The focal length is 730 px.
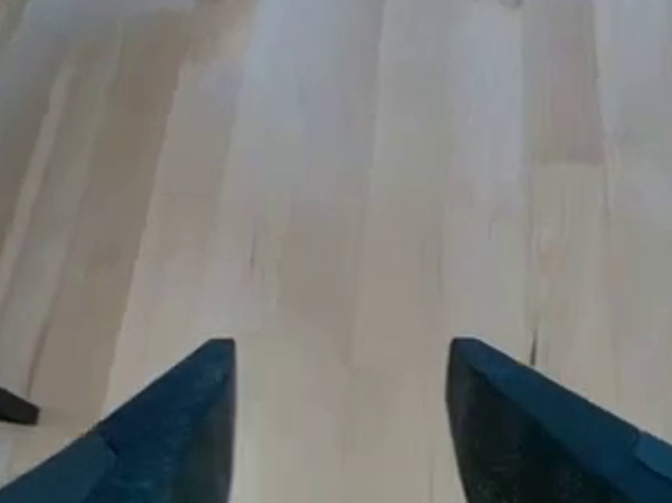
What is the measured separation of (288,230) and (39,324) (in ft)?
0.541

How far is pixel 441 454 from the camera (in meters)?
0.390

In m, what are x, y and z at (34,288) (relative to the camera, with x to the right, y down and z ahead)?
(-0.191, 0.023, 0.445)

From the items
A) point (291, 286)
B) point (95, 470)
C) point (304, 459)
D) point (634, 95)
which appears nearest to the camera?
point (95, 470)

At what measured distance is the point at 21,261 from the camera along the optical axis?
454mm

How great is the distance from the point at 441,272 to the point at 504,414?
0.348m

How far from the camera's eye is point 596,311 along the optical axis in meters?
0.417

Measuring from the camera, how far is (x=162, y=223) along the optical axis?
1.505ft

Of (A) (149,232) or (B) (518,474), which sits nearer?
(B) (518,474)

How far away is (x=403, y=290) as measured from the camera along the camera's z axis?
0.429 m

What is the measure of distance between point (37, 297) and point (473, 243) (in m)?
0.270

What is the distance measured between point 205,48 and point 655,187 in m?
0.310

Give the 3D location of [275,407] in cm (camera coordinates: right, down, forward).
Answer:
(-3.5, 8.7, 40.6)

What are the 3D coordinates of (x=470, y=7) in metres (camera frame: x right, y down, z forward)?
(0.092, -0.169, 0.511)

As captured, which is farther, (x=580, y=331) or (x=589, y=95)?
(x=589, y=95)

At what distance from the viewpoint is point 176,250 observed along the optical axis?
451mm

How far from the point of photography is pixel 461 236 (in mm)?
441

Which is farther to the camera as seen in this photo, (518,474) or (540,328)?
(540,328)

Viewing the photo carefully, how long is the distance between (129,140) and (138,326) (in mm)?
136

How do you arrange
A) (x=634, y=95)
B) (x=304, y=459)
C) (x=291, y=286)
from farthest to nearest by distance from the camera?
(x=634, y=95) > (x=291, y=286) > (x=304, y=459)

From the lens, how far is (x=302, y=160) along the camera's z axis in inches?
18.53

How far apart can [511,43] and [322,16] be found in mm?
132

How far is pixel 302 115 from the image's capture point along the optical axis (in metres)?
0.486
